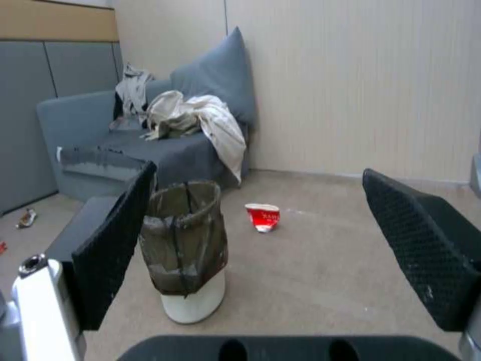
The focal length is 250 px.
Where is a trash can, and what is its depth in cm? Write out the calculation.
Position in the image: (183, 237)
Opposite edges: (143, 258), (227, 247)
Size in pixels = √((227 - 143)² + (258 - 247)²) = 85 px
Physical size ≈ 22.4 cm
Distance from the camera = focal length × physical size / size in pixels = 250 × 22.4 / 85 = 65.9 cm
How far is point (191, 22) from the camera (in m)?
1.725
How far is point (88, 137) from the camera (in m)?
1.946
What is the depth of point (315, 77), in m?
1.365
